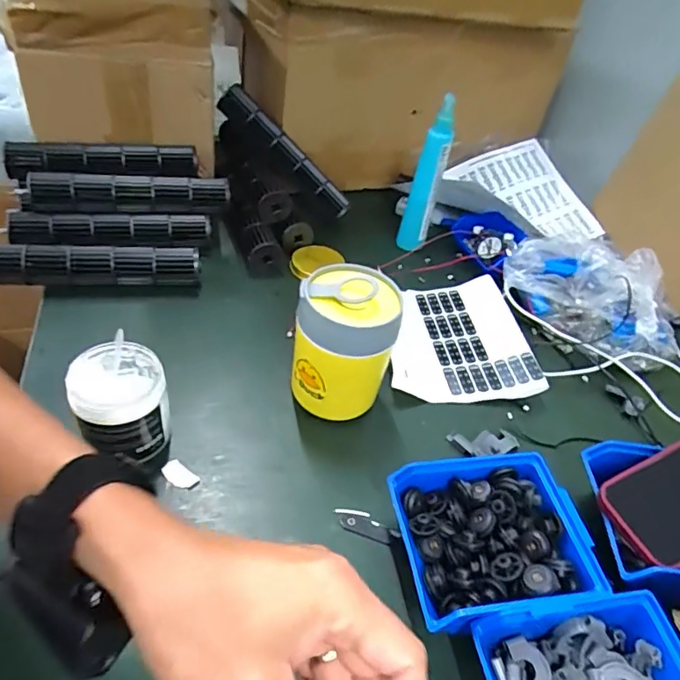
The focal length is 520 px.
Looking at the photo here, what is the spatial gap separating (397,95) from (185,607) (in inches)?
30.28

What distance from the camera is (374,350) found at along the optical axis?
449mm

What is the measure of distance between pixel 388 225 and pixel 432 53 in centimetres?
24.6

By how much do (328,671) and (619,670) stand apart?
228mm

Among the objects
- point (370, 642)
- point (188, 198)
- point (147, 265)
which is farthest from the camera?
point (188, 198)

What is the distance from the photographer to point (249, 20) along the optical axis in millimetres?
832

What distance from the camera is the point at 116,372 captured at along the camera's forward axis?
1.521 feet

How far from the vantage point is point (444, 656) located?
37.0 centimetres

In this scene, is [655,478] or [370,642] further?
[655,478]

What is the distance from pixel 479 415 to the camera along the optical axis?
549 mm

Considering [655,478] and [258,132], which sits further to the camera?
[258,132]

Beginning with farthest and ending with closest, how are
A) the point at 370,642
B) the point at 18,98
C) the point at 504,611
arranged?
the point at 18,98
the point at 504,611
the point at 370,642

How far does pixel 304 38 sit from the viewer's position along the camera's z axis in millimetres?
674

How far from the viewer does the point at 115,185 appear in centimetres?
64.1

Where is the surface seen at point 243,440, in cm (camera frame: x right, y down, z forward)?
(-9.0, 9.4, 48.6)

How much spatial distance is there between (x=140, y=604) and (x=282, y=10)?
27.26 inches

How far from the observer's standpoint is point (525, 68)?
2.804ft

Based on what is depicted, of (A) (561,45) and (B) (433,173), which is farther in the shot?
(A) (561,45)

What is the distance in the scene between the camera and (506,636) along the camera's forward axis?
358 mm

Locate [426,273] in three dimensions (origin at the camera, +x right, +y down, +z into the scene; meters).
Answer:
(0.120, -0.092, 0.724)

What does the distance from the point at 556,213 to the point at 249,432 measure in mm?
660

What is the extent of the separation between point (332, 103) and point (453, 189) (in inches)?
8.91

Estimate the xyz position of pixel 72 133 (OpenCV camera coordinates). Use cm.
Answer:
(-38.6, -29.7, 75.1)
